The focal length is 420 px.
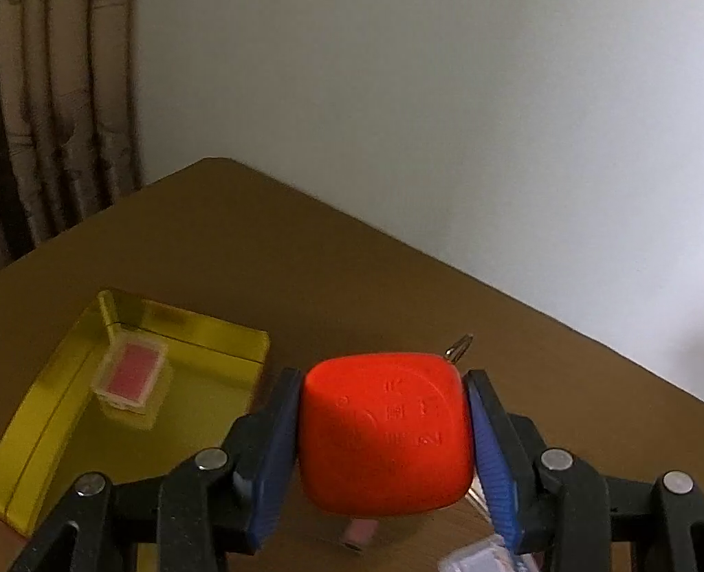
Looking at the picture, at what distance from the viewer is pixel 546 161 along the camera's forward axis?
0.42m

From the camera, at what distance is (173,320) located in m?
0.38

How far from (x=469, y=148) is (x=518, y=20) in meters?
0.16

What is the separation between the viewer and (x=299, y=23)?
1.543ft

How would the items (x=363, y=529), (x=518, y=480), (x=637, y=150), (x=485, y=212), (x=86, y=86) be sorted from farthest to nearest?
(x=86, y=86), (x=485, y=212), (x=637, y=150), (x=363, y=529), (x=518, y=480)

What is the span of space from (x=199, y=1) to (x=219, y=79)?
142 millimetres

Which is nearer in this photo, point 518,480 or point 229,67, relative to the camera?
point 518,480

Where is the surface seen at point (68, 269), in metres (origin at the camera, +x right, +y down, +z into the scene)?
(-0.337, -0.014, 0.423)

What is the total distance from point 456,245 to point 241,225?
0.923ft

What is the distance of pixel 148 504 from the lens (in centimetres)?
6.9

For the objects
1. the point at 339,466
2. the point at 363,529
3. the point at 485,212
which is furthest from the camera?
the point at 485,212

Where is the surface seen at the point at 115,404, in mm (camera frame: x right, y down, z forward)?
(-209, 105, 322)

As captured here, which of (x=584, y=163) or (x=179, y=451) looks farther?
(x=584, y=163)

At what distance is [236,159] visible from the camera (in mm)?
659

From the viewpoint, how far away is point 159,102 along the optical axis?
2.306 ft

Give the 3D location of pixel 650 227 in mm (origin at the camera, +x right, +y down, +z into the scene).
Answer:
(331, -61, 387)

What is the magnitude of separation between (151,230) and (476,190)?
0.41 metres

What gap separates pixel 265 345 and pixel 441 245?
27.6 cm

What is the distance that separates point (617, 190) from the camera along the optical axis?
390 millimetres

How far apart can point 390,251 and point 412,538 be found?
1.181ft

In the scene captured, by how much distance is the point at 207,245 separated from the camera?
0.51 m

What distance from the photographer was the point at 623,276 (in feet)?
1.42

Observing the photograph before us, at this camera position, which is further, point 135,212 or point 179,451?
point 135,212
